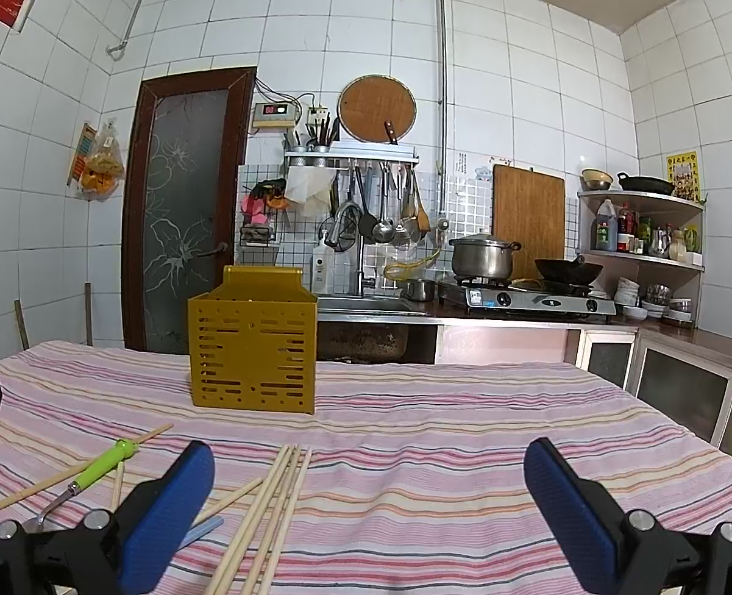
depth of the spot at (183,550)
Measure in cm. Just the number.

17.9

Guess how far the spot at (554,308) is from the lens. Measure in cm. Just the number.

130.0

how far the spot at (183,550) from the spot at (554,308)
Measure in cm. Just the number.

140.3

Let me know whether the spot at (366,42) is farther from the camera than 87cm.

yep

